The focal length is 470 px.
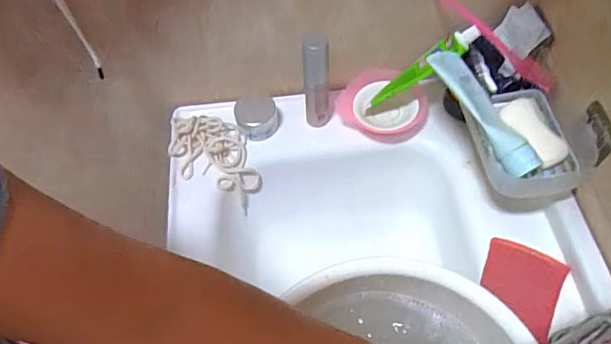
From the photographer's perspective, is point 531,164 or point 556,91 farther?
point 556,91

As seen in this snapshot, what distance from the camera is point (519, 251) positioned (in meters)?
0.562

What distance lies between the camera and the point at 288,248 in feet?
2.403

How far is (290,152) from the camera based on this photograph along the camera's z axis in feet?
2.244

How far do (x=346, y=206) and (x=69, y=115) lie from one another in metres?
0.431

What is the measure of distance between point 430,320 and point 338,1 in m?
0.397

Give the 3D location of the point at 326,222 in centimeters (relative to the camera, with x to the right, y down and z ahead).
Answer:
(3.2, 7.7, 72.0)

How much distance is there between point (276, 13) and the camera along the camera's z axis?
22.77 inches

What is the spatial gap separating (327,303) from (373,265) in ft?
0.311

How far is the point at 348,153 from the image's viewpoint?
67.3 centimetres

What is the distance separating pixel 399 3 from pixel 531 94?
0.646 feet

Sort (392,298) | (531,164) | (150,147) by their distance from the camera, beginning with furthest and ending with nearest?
1. (150,147)
2. (392,298)
3. (531,164)

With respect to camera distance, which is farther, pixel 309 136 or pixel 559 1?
pixel 309 136

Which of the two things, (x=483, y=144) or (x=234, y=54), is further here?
(x=234, y=54)

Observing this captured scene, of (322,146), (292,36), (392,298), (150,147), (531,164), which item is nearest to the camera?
(531,164)

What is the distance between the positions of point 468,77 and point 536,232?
0.721 feet

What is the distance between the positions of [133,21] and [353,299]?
427 millimetres

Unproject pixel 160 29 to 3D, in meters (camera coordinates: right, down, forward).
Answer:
(-0.180, -0.177, 0.587)

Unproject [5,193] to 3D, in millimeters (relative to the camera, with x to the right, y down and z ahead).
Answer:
(-155, 11, 246)

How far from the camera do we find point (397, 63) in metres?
0.667

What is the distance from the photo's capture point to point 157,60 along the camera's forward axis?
63.4 cm

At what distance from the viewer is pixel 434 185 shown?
26.07 inches

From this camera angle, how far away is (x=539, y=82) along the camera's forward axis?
57.9 centimetres
